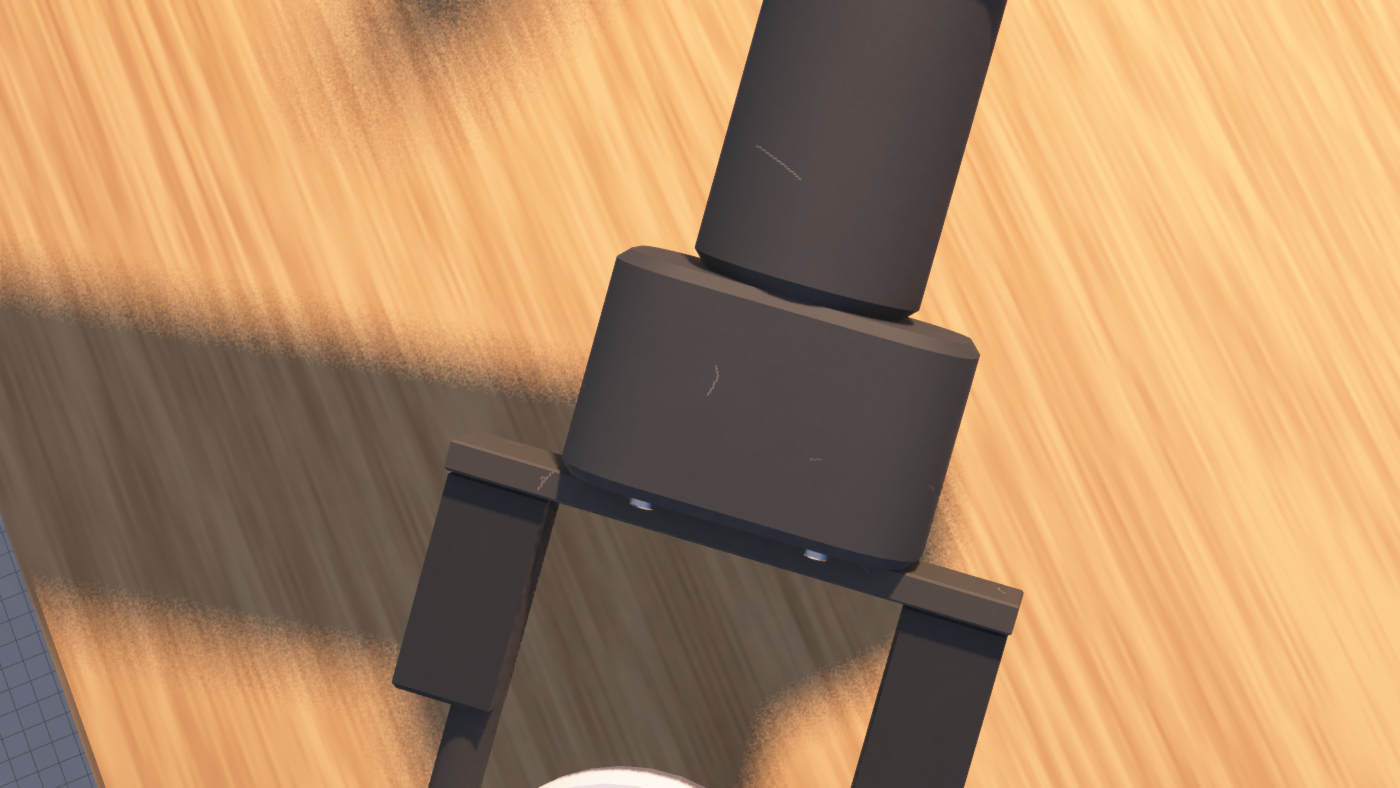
Prompt: Distance of the surface at (1020, 63) from the lens? [mm]
Response: 820 mm

Prompt: How far do you reckon the surface at (652, 302) is from the surface at (494, 679)? [mm]
Response: 81 mm

Prompt: Report the depth value at the surface at (652, 302). [mm]
Response: 636 mm

Prompt: How much is the distance from the surface at (694, 483) to the surface at (513, 687)? [mm]
Response: 154 mm

Prompt: how far away is the surface at (963, 641) from the camera in this shot
[mm]
Response: 645 mm

